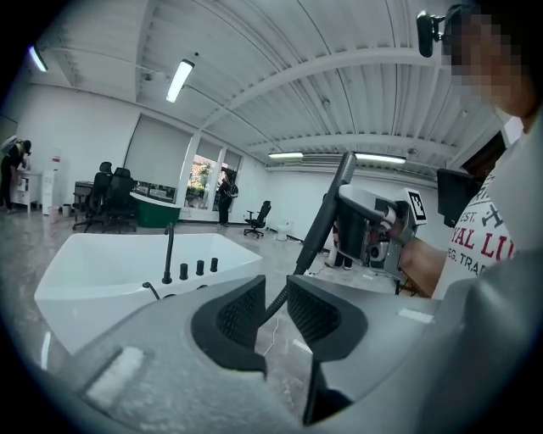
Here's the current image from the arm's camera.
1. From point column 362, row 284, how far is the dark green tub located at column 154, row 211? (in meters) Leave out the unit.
4.47
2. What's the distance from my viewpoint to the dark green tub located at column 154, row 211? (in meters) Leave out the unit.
2.13
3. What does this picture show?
A wide-angle view past dark gripper jaws shows a white bathtub with a black faucet, a person in a printed white shirt holding a device, and office chairs and other people further back.
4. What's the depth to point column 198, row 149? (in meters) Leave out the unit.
3.15
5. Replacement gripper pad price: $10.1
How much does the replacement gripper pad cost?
$10.1
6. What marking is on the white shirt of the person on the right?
The shirt has printed lettering, some of it in red.
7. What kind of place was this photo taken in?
It was taken in a large indoor room with white walls and a shiny floor.
